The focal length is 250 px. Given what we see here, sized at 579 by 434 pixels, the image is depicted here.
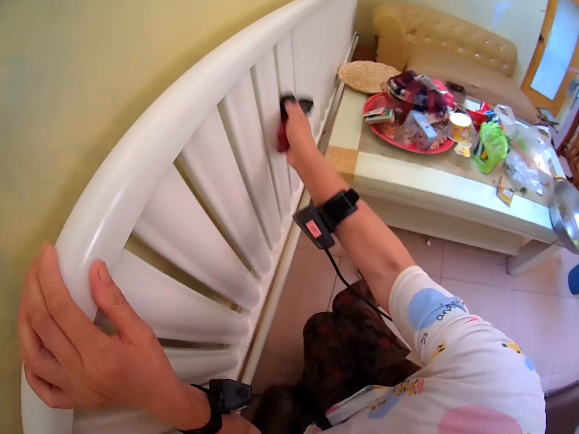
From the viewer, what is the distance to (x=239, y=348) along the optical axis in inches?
19.31

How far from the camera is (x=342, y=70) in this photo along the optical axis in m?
0.953

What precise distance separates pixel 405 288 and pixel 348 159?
1.651 ft

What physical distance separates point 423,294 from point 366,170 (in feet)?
1.575

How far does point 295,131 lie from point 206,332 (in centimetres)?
34.3

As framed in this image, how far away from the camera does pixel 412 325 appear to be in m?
0.236

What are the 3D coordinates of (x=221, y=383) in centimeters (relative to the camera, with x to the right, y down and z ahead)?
(-7.2, 17.4, 20.8)

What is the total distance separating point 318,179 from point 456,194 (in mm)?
506

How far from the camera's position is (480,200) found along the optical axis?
0.576 meters

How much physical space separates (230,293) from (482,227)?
1.163 meters

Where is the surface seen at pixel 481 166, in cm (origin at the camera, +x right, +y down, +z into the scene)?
(63.7, -16.9, 61.9)

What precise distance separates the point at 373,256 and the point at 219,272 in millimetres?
221

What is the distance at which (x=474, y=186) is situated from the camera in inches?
23.73

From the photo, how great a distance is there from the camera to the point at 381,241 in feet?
1.038

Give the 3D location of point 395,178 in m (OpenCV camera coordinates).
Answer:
(0.297, -0.109, 0.640)

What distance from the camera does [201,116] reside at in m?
0.193

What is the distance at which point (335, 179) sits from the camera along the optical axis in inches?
13.61

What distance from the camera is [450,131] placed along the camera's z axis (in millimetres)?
675
